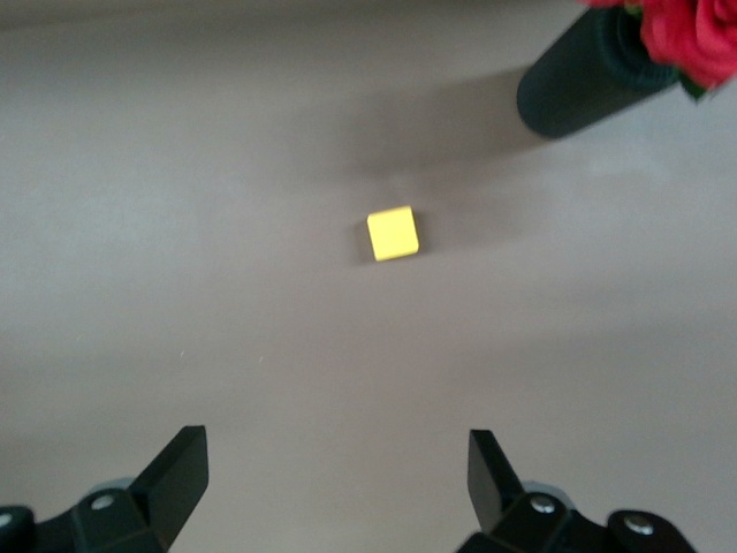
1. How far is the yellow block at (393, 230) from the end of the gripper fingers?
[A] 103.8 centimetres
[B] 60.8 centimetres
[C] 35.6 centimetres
[C] 35.6 centimetres
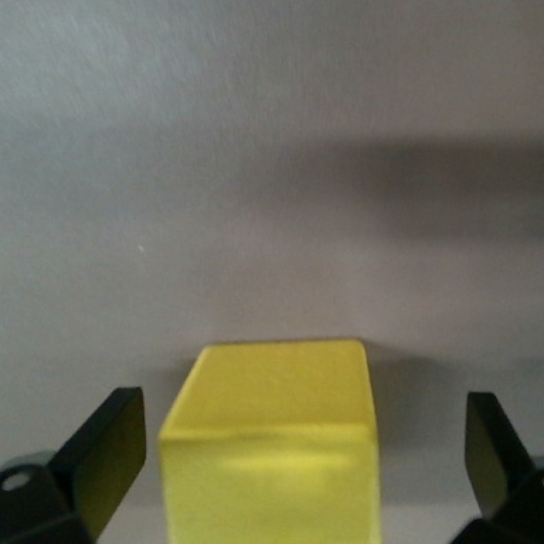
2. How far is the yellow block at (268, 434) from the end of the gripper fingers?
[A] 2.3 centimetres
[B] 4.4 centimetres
[B] 4.4 centimetres
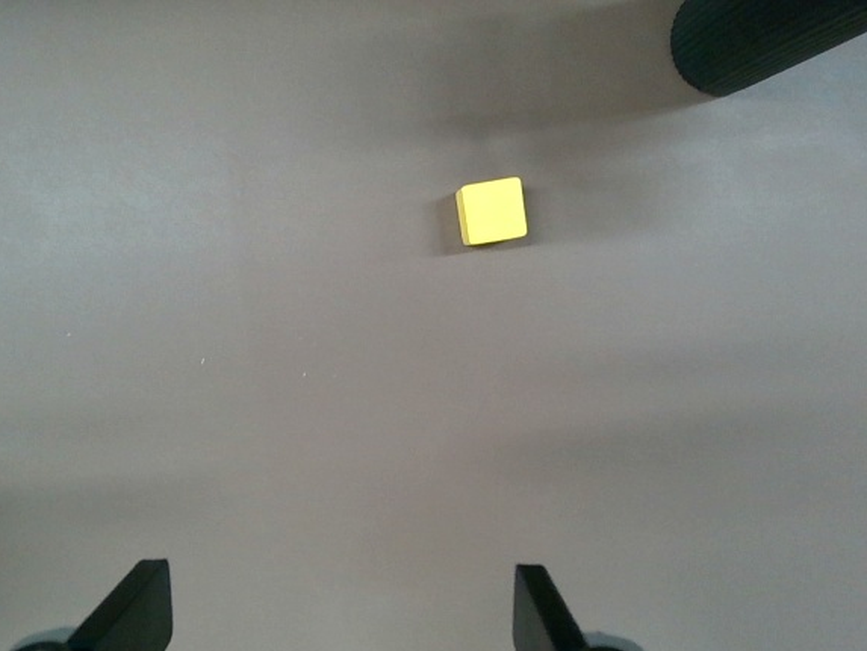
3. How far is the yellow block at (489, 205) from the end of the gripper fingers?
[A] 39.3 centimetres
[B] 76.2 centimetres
[A] 39.3 centimetres
